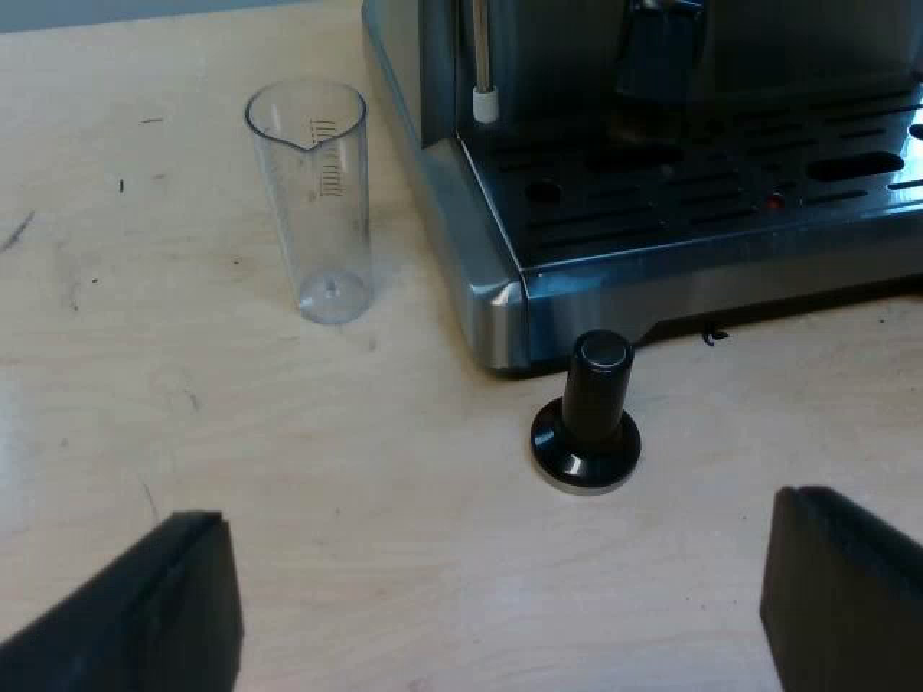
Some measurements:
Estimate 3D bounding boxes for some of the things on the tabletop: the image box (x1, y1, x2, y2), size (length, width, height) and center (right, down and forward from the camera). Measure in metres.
- black coffee tamper: [531, 330, 642, 494], [0.048, 0.036, 0.071], [0.055, 0.029, 0.366] m

